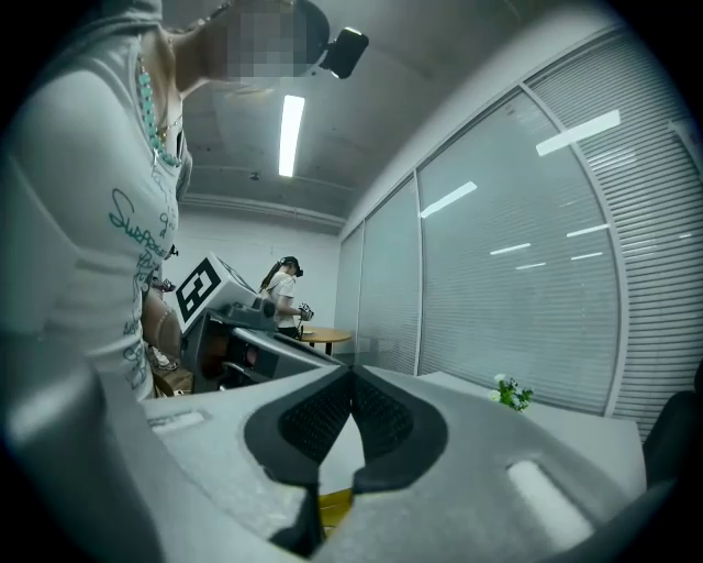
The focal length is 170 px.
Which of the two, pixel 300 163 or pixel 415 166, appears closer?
pixel 415 166

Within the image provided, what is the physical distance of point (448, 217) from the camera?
3.302ft

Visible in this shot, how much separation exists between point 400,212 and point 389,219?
196 mm

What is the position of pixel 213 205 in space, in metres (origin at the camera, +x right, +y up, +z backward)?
(-2.521, 1.398, -2.325)

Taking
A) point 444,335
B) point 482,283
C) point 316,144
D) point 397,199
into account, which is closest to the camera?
point 482,283

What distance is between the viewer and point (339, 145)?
7.711 feet

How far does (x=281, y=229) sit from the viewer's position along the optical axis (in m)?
3.209

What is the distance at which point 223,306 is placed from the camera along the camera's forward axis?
138mm

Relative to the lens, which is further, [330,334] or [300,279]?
[300,279]

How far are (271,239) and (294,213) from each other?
0.754 metres

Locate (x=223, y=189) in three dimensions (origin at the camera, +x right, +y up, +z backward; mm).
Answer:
(-2846, 2037, -2826)

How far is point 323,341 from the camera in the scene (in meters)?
1.703

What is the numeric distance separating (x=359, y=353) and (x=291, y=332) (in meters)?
0.939

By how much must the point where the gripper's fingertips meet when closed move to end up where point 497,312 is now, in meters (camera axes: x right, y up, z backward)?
(0.717, -0.098, -0.553)

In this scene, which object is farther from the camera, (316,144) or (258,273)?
(258,273)

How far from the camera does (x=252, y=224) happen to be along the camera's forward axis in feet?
9.909

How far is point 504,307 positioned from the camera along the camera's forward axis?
2.052ft

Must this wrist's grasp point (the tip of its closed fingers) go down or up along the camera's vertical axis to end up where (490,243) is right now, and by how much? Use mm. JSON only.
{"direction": "up", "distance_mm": 259}

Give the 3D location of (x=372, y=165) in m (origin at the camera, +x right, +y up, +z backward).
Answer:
(0.323, 1.881, -2.345)

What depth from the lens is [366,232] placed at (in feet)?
7.535

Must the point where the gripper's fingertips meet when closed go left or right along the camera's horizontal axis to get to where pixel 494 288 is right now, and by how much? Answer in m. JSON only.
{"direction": "right", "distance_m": 0.721}

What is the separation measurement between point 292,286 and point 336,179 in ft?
9.104

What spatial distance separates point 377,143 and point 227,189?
10.512 feet

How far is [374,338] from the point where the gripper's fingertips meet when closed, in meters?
1.752

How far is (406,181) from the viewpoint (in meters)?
1.494

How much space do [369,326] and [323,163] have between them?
3004mm

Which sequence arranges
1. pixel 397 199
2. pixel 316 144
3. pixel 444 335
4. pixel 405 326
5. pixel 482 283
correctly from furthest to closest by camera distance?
pixel 316 144 → pixel 397 199 → pixel 405 326 → pixel 444 335 → pixel 482 283
